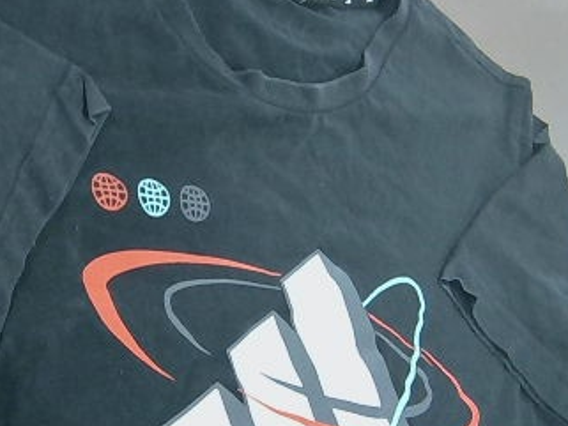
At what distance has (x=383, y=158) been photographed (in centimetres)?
48.4

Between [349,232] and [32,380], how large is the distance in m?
0.203

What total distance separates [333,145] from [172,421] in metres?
0.185

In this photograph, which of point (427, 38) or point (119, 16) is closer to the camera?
point (119, 16)

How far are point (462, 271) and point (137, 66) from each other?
237 mm

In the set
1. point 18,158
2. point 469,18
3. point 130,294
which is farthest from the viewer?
point 469,18

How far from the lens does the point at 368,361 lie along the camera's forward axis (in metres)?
0.432

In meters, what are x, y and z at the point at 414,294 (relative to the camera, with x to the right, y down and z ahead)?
(0.073, 0.046, 0.472)

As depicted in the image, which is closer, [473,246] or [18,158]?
[18,158]

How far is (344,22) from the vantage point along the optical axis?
1.607 feet

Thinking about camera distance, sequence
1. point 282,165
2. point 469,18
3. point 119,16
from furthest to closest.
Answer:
1. point 469,18
2. point 282,165
3. point 119,16

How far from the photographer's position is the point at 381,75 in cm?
50.0

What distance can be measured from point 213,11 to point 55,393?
8.28 inches

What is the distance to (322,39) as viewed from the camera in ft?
1.547

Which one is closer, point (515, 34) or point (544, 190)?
point (544, 190)

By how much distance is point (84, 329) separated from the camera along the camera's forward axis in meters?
0.319

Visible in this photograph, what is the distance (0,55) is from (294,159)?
168 millimetres

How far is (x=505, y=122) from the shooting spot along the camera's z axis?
584 millimetres

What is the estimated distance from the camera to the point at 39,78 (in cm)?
32.3

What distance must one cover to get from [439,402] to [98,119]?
24.8cm

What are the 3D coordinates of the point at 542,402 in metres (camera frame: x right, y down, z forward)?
(0.158, 0.117, 0.524)

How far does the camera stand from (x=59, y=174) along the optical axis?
324 millimetres

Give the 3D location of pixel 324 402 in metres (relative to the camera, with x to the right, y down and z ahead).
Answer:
(0.020, 0.093, 0.403)
